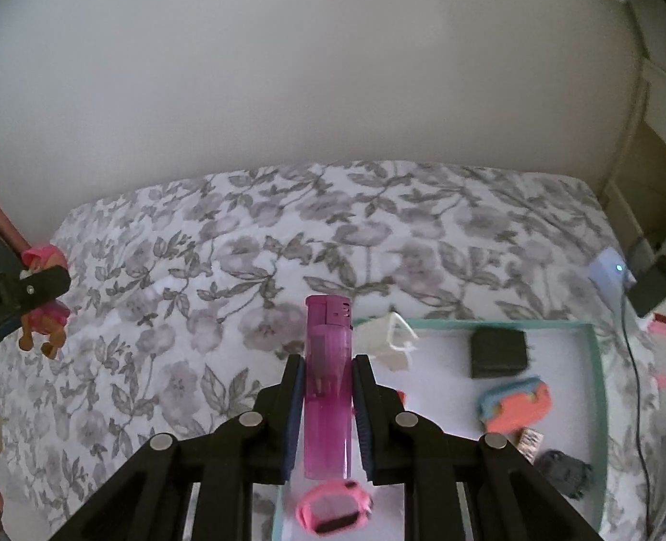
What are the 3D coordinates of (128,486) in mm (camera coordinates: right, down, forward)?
(-47, 49, 42)

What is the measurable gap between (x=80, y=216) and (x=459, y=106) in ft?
2.946

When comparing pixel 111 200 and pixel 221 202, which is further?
pixel 111 200

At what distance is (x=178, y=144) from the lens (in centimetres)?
49.1

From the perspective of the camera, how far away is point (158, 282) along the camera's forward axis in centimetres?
35.4

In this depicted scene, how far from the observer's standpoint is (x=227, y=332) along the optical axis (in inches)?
12.04

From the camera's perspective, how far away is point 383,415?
0.076 meters

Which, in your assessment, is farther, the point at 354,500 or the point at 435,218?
the point at 435,218

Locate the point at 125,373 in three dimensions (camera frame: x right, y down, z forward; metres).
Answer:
(-0.262, 0.127, 0.290)

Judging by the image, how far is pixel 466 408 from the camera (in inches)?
8.71

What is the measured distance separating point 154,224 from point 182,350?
0.274 metres

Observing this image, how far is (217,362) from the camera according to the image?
28.7 cm

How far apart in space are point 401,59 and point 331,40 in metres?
0.104

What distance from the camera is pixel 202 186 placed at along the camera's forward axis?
0.488 metres

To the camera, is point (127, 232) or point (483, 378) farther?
point (127, 232)

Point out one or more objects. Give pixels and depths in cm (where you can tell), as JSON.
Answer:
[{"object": "teal-rimmed tray", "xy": [600, 379]}, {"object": "translucent magenta lighter", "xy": [326, 379], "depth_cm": 11.1}]

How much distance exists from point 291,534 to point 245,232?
0.362m

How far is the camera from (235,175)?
0.484 m
